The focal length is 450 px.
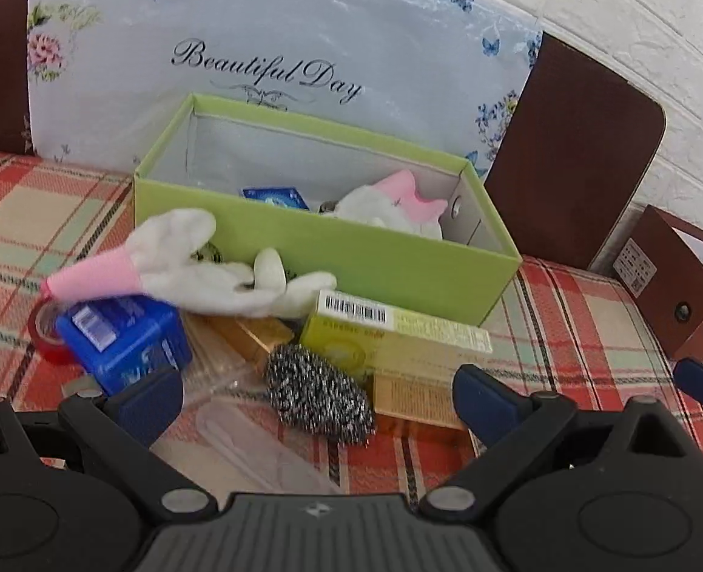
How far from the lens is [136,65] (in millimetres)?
335

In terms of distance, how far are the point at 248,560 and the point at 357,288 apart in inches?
10.76

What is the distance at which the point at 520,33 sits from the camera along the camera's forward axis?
347 mm

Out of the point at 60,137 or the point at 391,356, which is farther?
the point at 60,137

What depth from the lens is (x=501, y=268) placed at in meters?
0.32

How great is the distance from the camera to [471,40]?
35.0cm

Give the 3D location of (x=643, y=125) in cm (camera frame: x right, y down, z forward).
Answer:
(33.9, -17.5, 41.4)

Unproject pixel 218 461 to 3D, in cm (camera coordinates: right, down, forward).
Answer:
(-7.4, 10.0, 23.5)

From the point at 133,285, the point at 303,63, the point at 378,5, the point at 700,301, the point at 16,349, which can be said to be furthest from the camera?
the point at 700,301

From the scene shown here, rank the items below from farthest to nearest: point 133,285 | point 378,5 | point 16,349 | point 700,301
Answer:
1. point 700,301
2. point 378,5
3. point 16,349
4. point 133,285

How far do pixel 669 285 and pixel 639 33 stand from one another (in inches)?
11.58

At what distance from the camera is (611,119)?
40.8cm

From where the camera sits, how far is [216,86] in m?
0.36

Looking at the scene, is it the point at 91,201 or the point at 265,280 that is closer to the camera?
the point at 265,280

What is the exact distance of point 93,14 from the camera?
0.29m

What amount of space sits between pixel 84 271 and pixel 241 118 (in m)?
0.23

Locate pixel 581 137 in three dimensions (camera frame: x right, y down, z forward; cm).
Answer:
(25.0, -15.4, 42.1)

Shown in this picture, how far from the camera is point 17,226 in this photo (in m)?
0.30

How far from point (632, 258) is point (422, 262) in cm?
39.3

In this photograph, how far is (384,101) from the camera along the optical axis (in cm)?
38.4

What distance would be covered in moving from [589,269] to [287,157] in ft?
1.37

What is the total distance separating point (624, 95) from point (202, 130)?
43.9 cm

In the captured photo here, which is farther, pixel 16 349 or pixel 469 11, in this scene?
pixel 469 11
